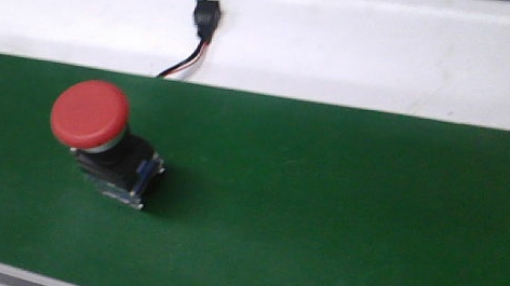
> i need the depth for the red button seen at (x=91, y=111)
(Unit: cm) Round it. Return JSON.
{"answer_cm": 23}
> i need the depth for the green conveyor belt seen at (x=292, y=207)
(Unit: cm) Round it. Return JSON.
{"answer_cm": 29}
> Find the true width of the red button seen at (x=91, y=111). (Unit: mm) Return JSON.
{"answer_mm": 34}
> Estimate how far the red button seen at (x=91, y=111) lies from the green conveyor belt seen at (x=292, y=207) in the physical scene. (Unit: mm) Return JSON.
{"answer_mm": 124}
